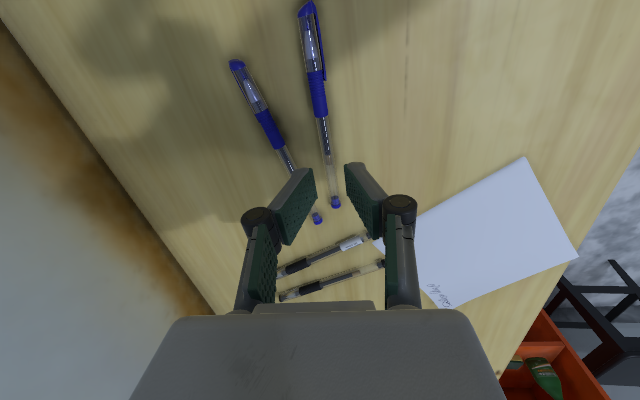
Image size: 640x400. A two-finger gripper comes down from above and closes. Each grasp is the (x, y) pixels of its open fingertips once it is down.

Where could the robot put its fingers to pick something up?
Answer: [[257, 135], [278, 104]]

